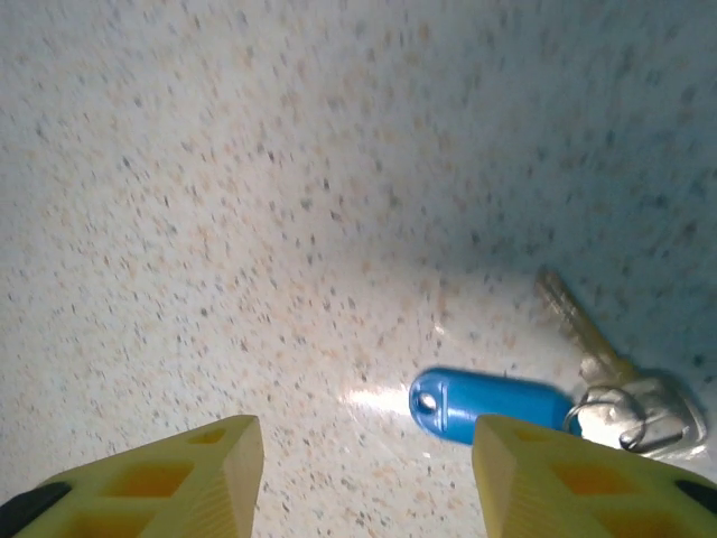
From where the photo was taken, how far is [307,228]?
14.7cm

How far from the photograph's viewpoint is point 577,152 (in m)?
0.104

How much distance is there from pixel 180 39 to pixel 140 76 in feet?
0.089

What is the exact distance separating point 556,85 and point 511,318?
0.195 ft

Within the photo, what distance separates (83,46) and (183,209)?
0.294 feet

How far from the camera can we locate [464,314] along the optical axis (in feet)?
0.411

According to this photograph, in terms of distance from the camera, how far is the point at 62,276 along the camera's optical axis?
234mm

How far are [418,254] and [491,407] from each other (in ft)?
0.158

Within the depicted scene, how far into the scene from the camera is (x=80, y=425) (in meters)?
0.254

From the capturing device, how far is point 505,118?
0.362 ft

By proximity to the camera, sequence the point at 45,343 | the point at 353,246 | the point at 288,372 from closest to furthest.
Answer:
1. the point at 353,246
2. the point at 288,372
3. the point at 45,343

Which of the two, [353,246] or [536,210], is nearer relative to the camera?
[536,210]

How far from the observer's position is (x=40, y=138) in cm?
22.0

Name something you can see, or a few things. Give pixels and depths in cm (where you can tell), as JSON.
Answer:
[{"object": "small metal split ring", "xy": [634, 414]}, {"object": "silver blade", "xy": [577, 319], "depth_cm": 11.1}]

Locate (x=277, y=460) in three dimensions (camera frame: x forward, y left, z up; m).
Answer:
(0.175, 0.033, -0.075)

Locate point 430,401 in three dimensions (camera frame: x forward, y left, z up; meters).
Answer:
(0.135, -0.022, -0.040)

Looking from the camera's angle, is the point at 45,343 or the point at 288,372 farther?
the point at 45,343

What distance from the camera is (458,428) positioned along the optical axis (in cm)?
13.0
